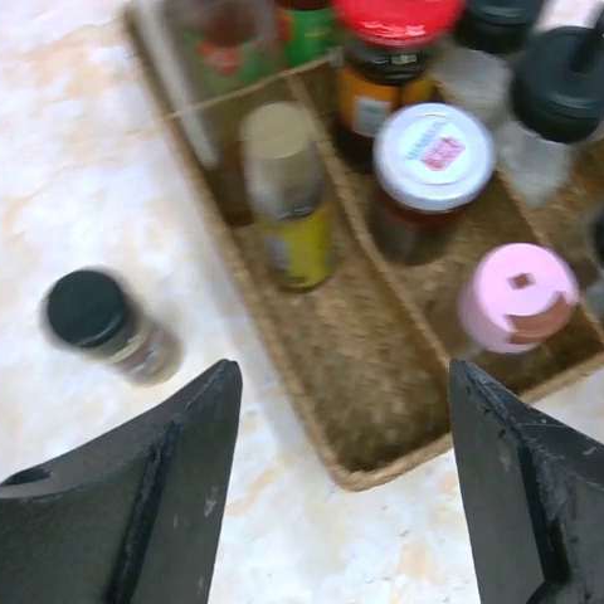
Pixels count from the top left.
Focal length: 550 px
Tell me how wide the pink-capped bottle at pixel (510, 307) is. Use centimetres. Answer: 4.6 cm.
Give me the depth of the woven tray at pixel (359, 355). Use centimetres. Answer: 35.5 cm.
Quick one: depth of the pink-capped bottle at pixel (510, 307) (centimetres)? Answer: 25.2 cm.
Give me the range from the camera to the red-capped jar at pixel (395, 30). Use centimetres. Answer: 26.9 cm.
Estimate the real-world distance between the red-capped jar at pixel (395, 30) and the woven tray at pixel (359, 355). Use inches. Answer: 7.5 in.
